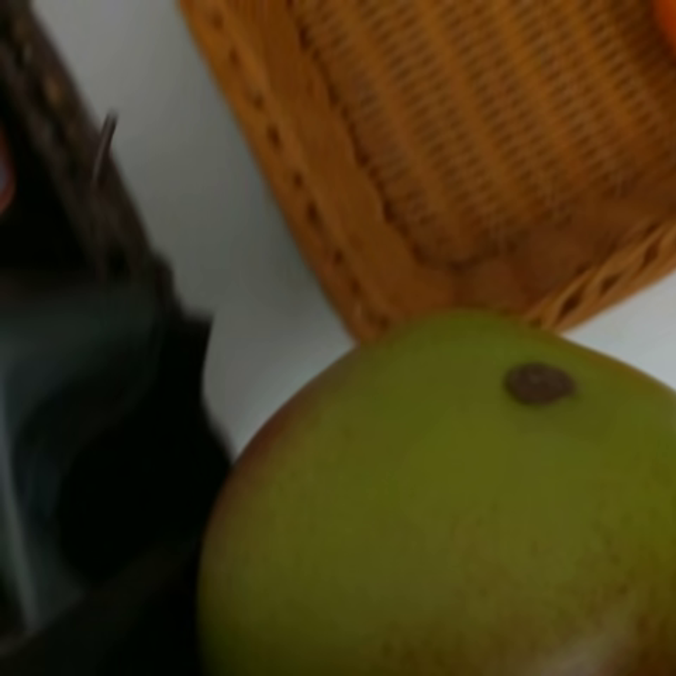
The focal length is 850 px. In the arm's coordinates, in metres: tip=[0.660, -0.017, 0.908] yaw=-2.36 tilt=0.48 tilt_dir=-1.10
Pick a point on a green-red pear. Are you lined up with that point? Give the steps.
Green-red pear: pixel (479, 523)
Where the gripper would land: (484, 551)
Gap right in the picture: about -0.008 m
Gap up in the picture: about 0.011 m
Picture right, in the arm's axes = (cos(yaw), sin(yaw)) = (cos(-2.36), sin(-2.36)) = (-0.710, -0.704)
Picture up, in the arm's axes = (-sin(yaw), cos(yaw)) = (0.704, -0.710)
Move = gap right * picture right + gap up * picture up = -0.008 * (-0.710, -0.704) + 0.011 * (0.704, -0.710) = (0.013, -0.002) m
Goal = tip + move = (0.660, -0.017) + (0.013, -0.002) = (0.673, -0.019) m
Distance to move = sqrt(0.013^2 + (-0.002)^2) = 0.013 m
Lined up (within 0.02 m)? 0.013 < 0.02, so yes
